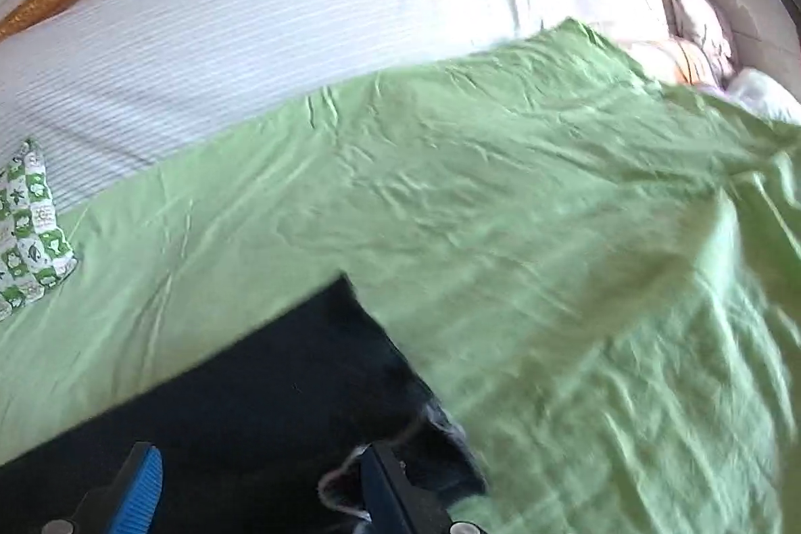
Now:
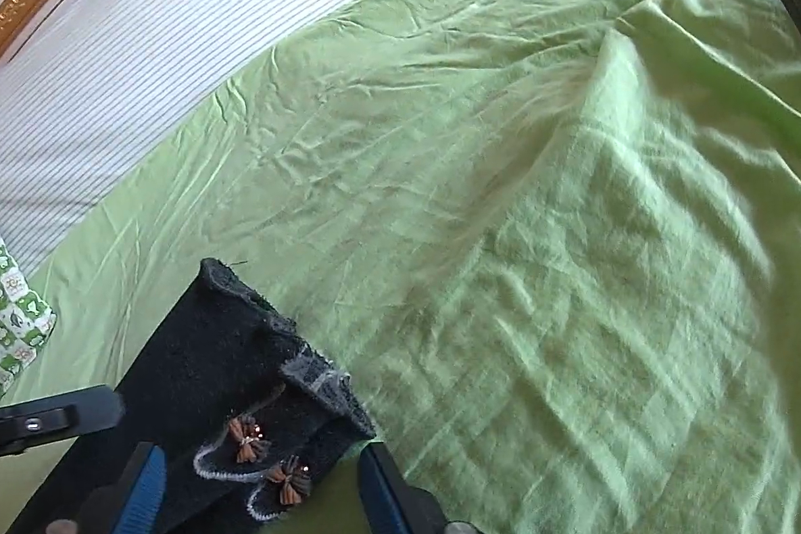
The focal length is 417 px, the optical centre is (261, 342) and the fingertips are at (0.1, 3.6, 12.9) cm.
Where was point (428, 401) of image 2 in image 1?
[539, 468]
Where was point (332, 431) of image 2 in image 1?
[462, 485]
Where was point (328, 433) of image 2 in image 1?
[458, 486]
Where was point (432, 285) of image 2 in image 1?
[550, 368]
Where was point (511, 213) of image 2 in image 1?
[628, 327]
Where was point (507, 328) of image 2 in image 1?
[613, 423]
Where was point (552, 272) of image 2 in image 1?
[650, 388]
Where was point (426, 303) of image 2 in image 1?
[544, 383]
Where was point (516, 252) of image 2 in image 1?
[625, 362]
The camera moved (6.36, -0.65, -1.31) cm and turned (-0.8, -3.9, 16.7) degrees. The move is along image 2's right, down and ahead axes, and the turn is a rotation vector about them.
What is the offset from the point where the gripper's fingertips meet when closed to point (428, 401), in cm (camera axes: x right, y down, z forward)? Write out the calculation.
Match in image 1: (539, 468)
Lens distortion: too large to triangulate
Depth by eye ≈ 12.7 cm
Right of the camera ≈ 5.4 cm
Down from the camera ≈ 1.9 cm
Offset = (right, down, depth) − fingertips = (5.4, 1.9, 12.7) − (0.1, 3.6, 12.9) = (5.3, -1.7, -0.2) cm
Between the fingers? no
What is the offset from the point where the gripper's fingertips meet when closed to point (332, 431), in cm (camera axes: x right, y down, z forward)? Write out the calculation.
Match in image 1: (462, 485)
Lens distortion: too large to triangulate
Depth by eye ≈ 13.7 cm
Right of the camera = (x − centre x) × depth / focal length = (332 − 261) × 13.7 / 417 = 2.3 cm
Down from the camera = (y − centre y) × depth / focal length = (431 − 342) × 13.7 / 417 = 2.9 cm
Offset = (right, down, depth) − fingertips = (2.3, 2.9, 13.7) − (0.1, 3.6, 12.9) = (2.2, -0.7, 0.8) cm
Between the fingers? maybe
